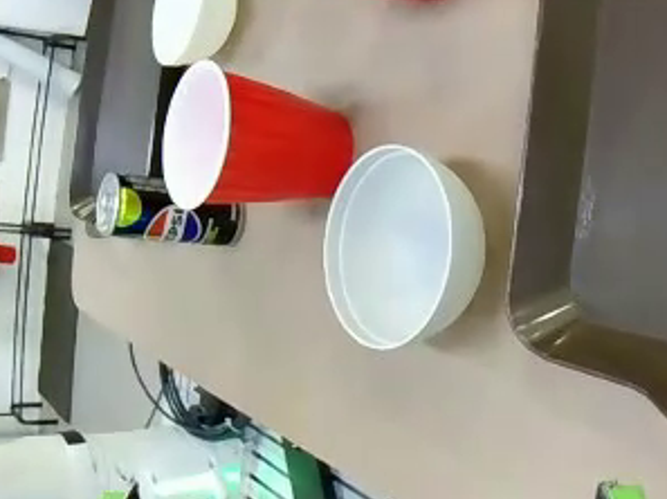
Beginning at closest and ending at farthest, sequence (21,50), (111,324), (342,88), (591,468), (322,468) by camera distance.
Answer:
(591,468)
(342,88)
(322,468)
(111,324)
(21,50)

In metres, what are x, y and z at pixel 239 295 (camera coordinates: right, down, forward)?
(-0.080, 0.039, 0.687)

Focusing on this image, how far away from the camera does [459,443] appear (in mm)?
455

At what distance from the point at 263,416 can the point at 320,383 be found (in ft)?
0.29

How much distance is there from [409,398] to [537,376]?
10.6cm

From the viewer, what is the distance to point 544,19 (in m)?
0.38

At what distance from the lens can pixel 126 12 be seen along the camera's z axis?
38.44 inches

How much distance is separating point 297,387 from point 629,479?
29.7cm

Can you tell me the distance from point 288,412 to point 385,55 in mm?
273

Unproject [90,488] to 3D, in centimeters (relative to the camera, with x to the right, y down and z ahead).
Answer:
(-28.6, 27.9, 90.0)

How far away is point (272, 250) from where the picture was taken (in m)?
0.64

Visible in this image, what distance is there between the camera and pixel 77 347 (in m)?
3.78

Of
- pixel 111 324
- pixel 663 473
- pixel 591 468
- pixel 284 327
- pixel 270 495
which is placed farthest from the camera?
pixel 111 324

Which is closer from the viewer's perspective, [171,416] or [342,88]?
[342,88]

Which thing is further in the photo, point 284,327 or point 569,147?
point 284,327

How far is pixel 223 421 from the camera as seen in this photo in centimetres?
97.1

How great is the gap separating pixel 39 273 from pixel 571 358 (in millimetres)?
3969

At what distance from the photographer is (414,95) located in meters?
0.51

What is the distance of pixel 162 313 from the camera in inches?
32.55

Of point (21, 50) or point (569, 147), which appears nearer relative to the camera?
point (569, 147)

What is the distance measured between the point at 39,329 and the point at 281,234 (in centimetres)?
372.9

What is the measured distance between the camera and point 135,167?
89.7cm

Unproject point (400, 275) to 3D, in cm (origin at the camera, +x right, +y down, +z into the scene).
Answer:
(4.1, 1.6, 49.1)
